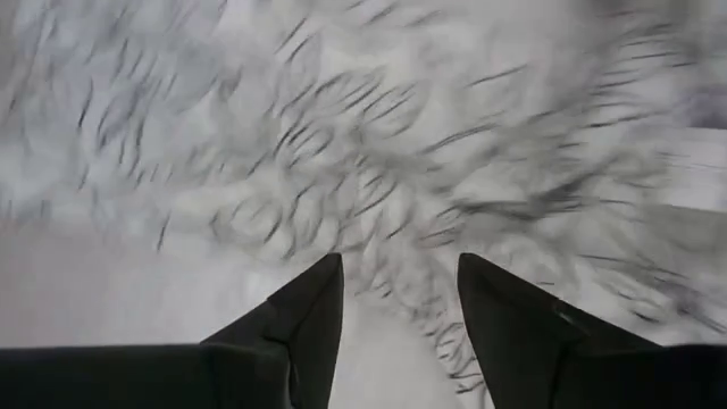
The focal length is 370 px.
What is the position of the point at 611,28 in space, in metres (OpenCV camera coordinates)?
(0.158, -0.116, 0.235)

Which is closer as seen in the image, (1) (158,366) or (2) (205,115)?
(1) (158,366)

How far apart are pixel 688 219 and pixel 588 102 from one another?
0.095 metres

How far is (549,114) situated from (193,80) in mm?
240

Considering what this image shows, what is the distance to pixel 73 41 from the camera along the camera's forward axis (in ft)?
0.854

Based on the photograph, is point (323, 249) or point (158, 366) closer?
point (158, 366)

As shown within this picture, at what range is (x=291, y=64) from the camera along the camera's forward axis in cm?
24.8

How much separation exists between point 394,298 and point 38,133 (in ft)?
0.914

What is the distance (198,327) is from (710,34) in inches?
15.01

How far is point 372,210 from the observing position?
0.796 ft

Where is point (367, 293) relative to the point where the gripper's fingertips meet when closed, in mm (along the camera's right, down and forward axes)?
(-10, 37, 133)

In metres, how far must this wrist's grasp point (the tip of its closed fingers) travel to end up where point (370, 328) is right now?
0.145

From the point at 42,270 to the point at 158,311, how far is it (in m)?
0.091

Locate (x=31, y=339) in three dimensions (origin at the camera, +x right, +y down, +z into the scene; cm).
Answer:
(-23.7, 9.2, 25.7)

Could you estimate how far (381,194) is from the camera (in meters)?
0.242

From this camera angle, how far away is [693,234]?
0.227m

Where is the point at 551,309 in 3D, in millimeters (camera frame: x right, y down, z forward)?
(35, 19, 70)

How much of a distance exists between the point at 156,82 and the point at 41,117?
0.089 metres

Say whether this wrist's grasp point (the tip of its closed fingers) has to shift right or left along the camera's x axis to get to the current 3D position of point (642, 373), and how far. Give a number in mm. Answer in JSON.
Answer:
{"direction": "right", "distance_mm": 23}

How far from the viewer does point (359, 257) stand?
0.797 ft

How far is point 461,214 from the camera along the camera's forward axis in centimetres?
23.8

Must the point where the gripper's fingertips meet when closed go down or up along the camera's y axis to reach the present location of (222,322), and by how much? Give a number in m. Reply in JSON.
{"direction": "down", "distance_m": 0.058}

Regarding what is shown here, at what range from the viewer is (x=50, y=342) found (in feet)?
0.838

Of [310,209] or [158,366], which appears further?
[310,209]

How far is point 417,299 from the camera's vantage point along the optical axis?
9.44 inches
